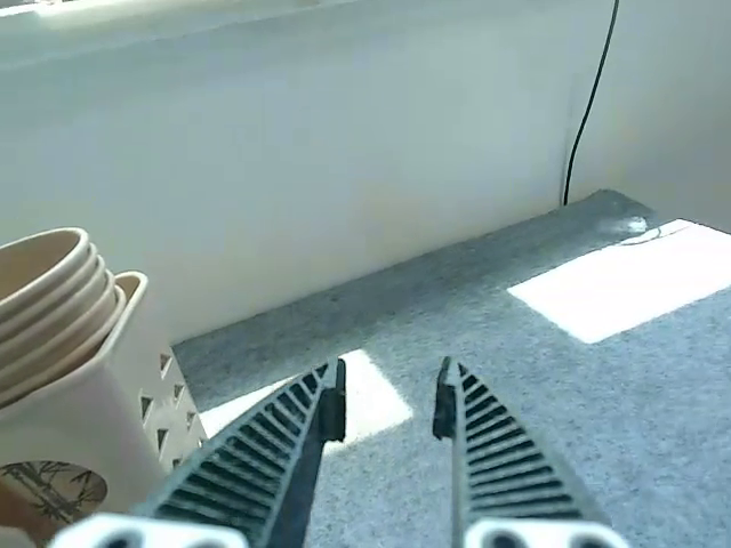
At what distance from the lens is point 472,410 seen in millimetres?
107

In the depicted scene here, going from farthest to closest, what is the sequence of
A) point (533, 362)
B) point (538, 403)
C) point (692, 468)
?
point (533, 362), point (538, 403), point (692, 468)

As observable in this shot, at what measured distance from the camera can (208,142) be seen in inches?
16.40

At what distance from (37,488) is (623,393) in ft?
1.01

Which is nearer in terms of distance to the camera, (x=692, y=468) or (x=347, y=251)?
(x=692, y=468)

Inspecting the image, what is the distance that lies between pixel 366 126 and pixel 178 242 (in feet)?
0.63

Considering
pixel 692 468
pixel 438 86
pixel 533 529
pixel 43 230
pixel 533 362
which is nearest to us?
pixel 533 529

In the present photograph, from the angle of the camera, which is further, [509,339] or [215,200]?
[215,200]

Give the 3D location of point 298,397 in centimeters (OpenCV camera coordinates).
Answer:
(-1.8, 2.8, 11.8)

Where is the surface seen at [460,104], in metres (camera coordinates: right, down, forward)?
(0.077, -0.161, 0.488)

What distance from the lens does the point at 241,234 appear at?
0.46 meters

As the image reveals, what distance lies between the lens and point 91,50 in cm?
34.6

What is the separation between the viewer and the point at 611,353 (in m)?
0.36

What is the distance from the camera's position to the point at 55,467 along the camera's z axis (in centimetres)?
17.2

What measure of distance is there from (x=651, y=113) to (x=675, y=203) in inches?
5.42

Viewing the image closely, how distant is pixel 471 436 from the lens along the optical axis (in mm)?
99

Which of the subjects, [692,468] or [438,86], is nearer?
[692,468]

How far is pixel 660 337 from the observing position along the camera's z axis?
0.36m

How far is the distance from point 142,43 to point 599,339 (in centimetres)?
39.1

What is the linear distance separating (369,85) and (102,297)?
0.33 m

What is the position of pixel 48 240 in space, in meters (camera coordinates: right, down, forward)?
(-0.127, -0.013, 0.198)

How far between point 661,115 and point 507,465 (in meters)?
0.62

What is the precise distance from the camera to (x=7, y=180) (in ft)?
1.23
